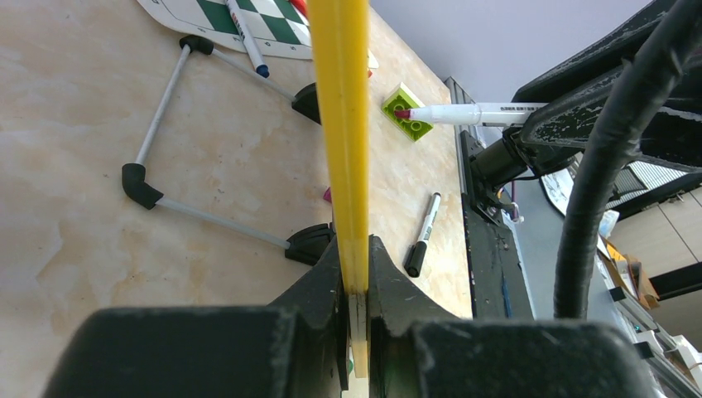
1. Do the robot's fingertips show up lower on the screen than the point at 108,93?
Yep.
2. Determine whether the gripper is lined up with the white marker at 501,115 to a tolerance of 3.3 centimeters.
Nope
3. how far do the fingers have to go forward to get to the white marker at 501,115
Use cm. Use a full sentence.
Depth-wise, along the approach, the white marker at 501,115 lies in front of the fingers by 4.3 centimeters.
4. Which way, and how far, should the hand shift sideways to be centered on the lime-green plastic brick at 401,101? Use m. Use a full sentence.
The lateral move that lines the hand up with the lime-green plastic brick at 401,101 is 0.055 meters right.
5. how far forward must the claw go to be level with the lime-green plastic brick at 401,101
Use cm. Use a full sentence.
Projected onto the approach axis, the distance from the fingertips to the lime-green plastic brick at 401,101 comes to 30.5 centimeters.
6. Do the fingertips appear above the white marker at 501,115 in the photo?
Nope.
